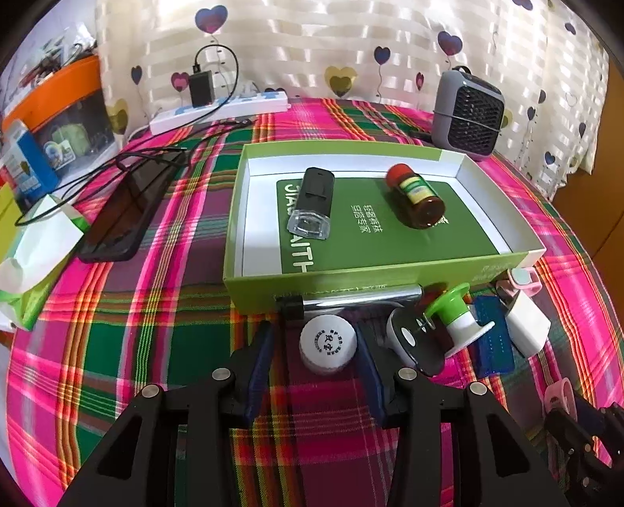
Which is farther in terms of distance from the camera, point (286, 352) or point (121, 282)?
point (121, 282)

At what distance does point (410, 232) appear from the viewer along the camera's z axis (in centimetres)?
17.7

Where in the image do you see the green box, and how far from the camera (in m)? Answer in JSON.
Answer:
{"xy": [272, 285], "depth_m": 0.109}

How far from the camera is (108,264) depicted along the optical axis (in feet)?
0.485

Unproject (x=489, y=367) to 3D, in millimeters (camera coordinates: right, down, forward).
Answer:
(101, 63, 99)

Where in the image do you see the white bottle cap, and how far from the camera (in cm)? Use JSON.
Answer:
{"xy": [327, 344], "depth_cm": 10.4}

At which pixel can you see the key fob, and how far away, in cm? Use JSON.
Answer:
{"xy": [415, 346], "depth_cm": 9.7}

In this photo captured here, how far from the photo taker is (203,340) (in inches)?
4.66

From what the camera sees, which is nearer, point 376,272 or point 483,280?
point 376,272

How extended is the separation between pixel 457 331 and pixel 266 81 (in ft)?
1.709

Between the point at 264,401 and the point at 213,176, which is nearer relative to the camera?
the point at 264,401

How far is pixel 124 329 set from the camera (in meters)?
0.116

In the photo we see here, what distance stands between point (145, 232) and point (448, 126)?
37.3 cm

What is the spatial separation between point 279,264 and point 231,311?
42 millimetres

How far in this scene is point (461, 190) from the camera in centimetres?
22.9

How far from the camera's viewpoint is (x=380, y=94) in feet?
1.481

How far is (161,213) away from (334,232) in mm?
154

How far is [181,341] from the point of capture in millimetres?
116

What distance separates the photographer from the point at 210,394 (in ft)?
0.206

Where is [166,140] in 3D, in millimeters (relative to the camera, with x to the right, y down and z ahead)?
(-230, -182, 307)
